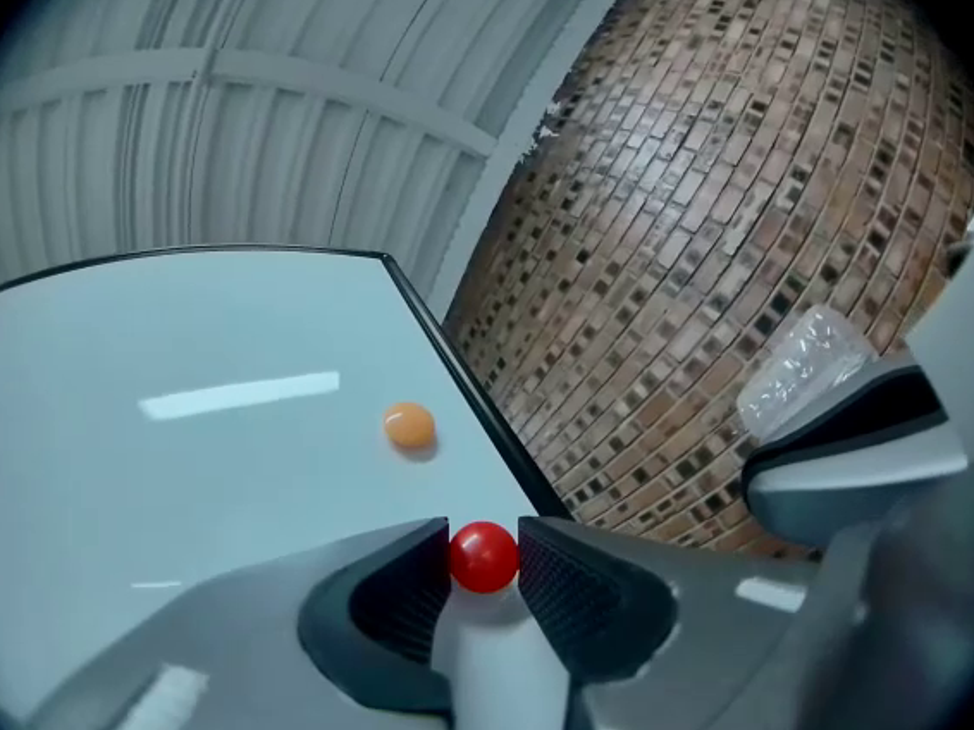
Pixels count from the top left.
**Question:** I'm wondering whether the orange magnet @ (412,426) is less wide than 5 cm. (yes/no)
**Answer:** Yes.

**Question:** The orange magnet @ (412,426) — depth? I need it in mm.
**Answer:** 142 mm.

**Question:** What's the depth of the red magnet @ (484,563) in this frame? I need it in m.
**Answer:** 0.096 m.

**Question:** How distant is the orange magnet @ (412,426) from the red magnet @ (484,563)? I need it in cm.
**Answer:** 8.0 cm.

